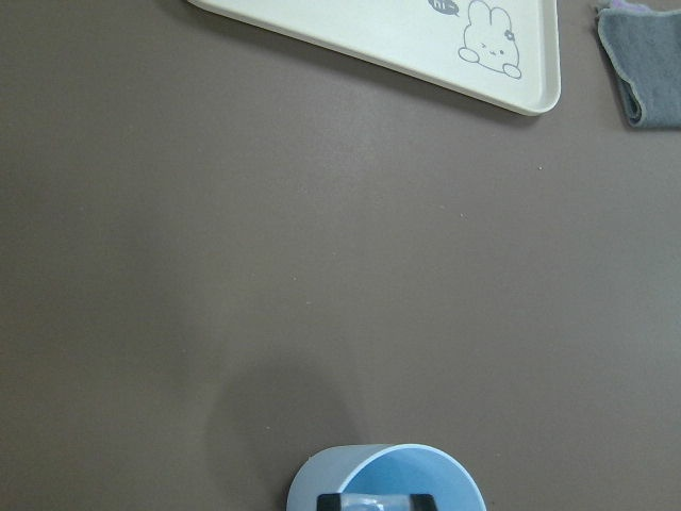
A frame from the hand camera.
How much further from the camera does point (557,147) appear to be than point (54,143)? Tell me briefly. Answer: About 13.8 cm further away.
